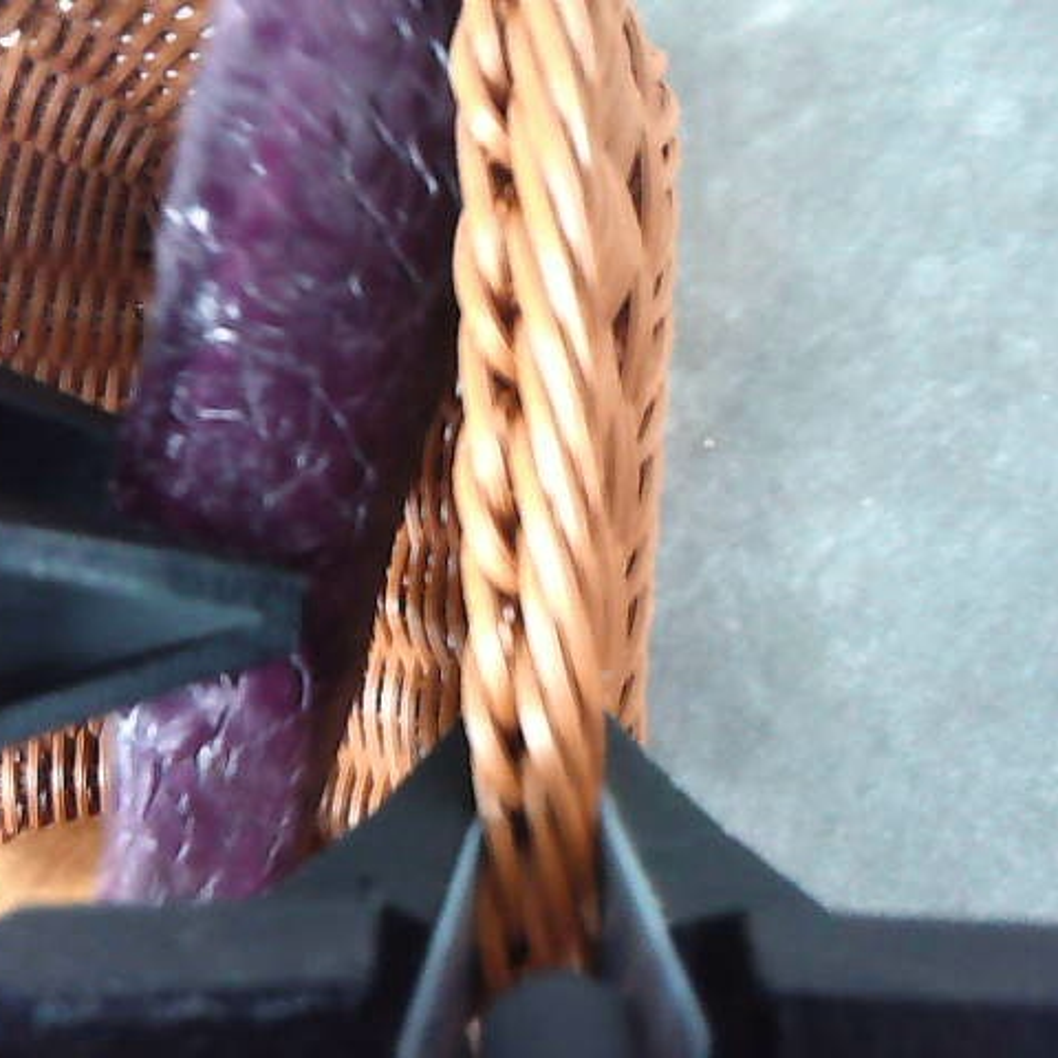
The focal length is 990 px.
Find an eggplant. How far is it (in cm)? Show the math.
Position in the image: (303, 320)
Edges: (123, 420), (413, 473)
Size in the image = sqrt((413 - 123)^2 + (473 - 420)^2) = 295 px
Actual size: about 3.7 cm
Distance = focal length * actual size / size in the image = 990 * 3.7 / 295 = 12.4 cm
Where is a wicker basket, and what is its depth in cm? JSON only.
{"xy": [14, 122], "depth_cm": 19.5}
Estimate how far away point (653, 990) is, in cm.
8.3
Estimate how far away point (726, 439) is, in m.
0.252
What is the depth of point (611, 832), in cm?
9.6
